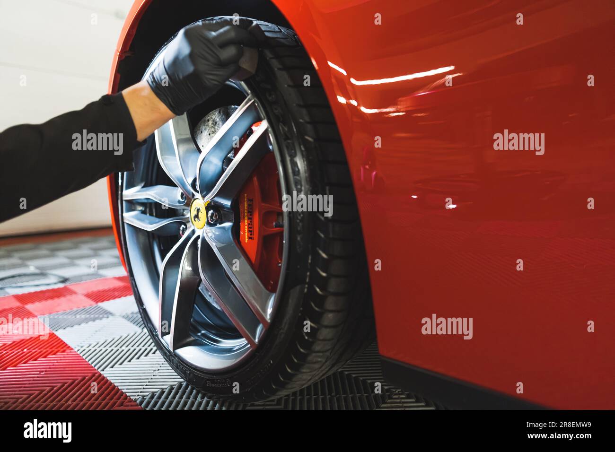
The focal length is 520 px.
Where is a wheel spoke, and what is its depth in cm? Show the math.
Pixel: (185, 296)
Edges: (176, 349), (195, 234)
Size in the image = √((195 − 176)² + (349 − 234)²) = 117 px
Actual size ≈ 22.4 cm
Distance = focal length × actual size ÷ size in the image = 520 × 22.4 ÷ 117 = 99.6 cm
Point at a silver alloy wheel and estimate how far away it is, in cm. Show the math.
Pixel: (202, 239)
Edges: (200, 367), (229, 82)
Size in the image = √((229 − 200)² + (367 − 82)²) = 286 px
Actual size ≈ 55.1 cm
Distance = focal length × actual size ÷ size in the image = 520 × 55.1 ÷ 286 = 100.2 cm
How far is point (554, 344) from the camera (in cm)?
62.3
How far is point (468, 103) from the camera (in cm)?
63.7
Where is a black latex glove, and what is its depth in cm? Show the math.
Pixel: (201, 60)
Edges: (158, 97), (250, 20)
Size in the image = √((250 − 158)² + (97 − 20)²) = 120 px
Actual size ≈ 19.5 cm
Distance = focal length × actual size ÷ size in the image = 520 × 19.5 ÷ 120 = 84.5 cm
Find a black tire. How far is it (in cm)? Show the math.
Pixel: (311, 243)
Edges: (293, 390), (296, 37)
Size in the image = √((296 − 293)² + (390 − 37)²) = 353 px
Actual size ≈ 54.0 cm
Distance = focal length × actual size ÷ size in the image = 520 × 54.0 ÷ 353 = 79.5 cm
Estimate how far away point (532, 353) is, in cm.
63.7
